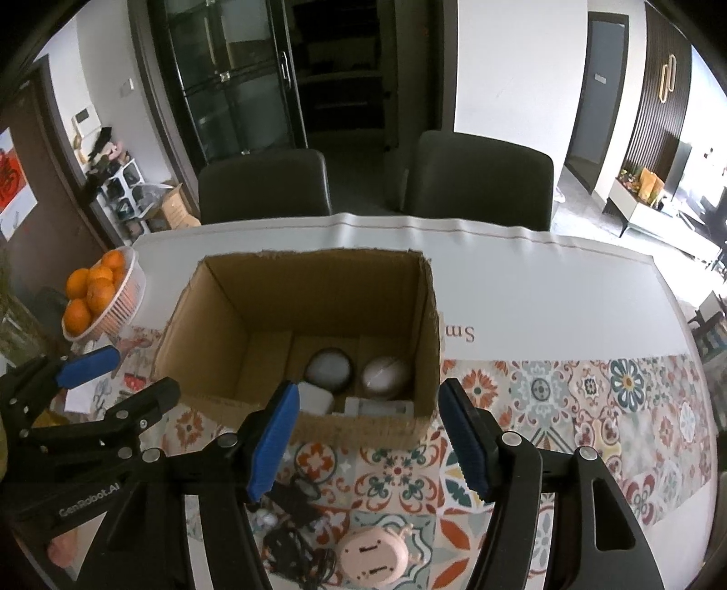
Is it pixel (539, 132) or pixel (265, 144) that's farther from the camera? pixel (265, 144)
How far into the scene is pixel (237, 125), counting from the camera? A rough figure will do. 1.15 meters
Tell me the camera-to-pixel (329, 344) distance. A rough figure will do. 0.36 meters
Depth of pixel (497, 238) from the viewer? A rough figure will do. 0.47 meters
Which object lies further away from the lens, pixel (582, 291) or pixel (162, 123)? pixel (162, 123)
